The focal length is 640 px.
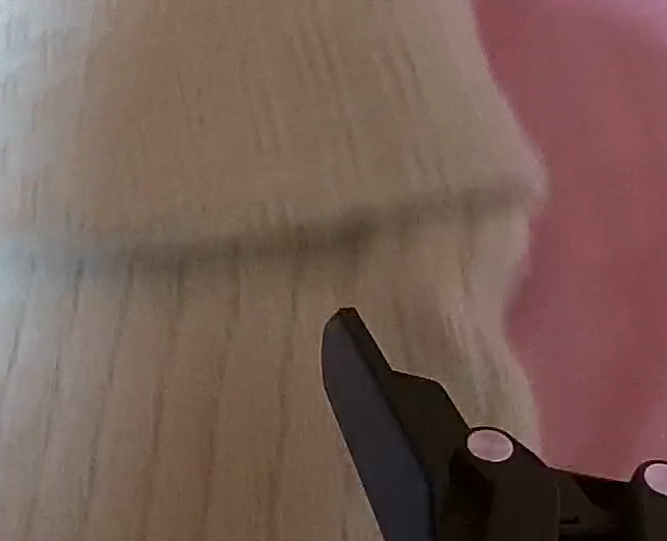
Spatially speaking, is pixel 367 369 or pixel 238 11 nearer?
pixel 367 369

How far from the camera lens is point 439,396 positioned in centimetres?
9.5

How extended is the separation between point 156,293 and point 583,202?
11.9cm

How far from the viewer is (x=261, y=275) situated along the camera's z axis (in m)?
0.162

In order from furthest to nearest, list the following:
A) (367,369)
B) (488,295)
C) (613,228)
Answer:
1. (613,228)
2. (488,295)
3. (367,369)

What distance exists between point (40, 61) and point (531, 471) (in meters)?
0.196

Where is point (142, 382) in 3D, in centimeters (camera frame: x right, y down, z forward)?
(-4.8, 3.0, 16.2)

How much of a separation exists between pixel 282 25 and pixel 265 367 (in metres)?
0.094

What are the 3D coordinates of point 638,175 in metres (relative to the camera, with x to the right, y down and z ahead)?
(0.088, -0.022, 0.167)

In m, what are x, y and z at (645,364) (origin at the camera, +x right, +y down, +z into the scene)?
(0.081, 0.026, 0.149)

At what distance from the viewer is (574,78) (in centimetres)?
18.1

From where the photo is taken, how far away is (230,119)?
0.169 meters

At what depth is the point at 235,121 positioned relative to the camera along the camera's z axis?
16.9cm

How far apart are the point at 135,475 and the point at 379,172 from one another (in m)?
0.097

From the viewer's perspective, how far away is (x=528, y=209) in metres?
0.146

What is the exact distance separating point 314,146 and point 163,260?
5.0 cm

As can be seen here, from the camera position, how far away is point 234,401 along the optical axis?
157 mm

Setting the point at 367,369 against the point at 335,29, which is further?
the point at 335,29

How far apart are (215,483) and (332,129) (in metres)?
0.092

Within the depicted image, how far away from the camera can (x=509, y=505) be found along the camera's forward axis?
0.075 metres

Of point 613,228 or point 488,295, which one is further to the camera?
point 613,228

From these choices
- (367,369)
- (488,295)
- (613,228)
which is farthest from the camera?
(613,228)

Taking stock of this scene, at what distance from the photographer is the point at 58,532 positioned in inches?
5.87
